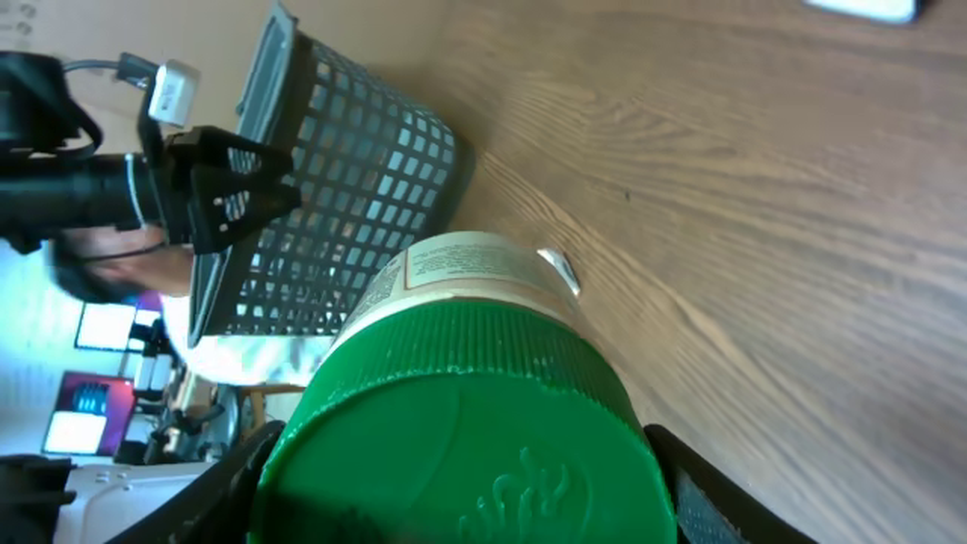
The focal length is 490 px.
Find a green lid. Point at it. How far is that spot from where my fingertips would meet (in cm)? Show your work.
Where the fingertips would meet: at (478, 450), depth ≈ 9.5 cm
Green lid: at (464, 438), depth ≈ 6.6 cm
Ahead = object depth - fingertip depth = 6.6 - 9.5 = -2.9 cm
Right of the fingertips ≈ -0.2 cm
Down from the fingertips ≈ -1.2 cm
Straight-line distance = √(ahead² + right² + down²) = √((-2.9)² + (-0.2)² + (-1.2)²) = 3.1 cm
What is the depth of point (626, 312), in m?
0.429
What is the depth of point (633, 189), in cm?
45.3
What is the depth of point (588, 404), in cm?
6.6
